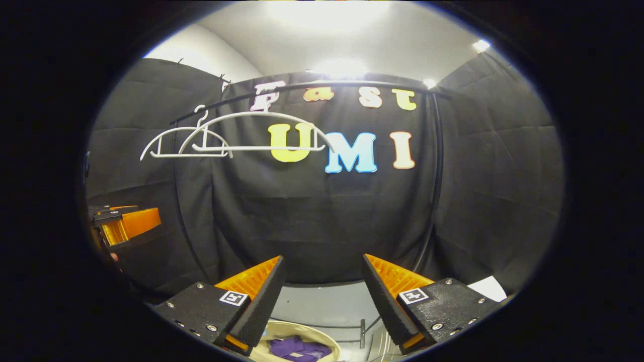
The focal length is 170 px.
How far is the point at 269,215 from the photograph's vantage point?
1029mm

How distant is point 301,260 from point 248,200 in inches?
24.11

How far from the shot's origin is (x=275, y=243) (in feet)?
3.42

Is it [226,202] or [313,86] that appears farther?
[226,202]

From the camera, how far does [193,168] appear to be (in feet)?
2.85

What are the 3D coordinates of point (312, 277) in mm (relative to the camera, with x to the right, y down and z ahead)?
(-80, 820, 1067)

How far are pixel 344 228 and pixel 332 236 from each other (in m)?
0.10

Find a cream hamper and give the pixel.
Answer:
[322,336]

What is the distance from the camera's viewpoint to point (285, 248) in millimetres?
1045

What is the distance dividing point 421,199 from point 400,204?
0.17 metres

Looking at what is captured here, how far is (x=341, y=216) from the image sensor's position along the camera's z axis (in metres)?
1.03

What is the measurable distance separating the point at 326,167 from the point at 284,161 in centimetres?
27.9

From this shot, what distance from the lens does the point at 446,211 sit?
0.73m

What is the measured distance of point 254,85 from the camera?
1014 mm

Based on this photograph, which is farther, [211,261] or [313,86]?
[211,261]

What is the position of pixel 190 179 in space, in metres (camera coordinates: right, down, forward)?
(-0.918, -0.043, 0.837)

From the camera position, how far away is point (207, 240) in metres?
0.94
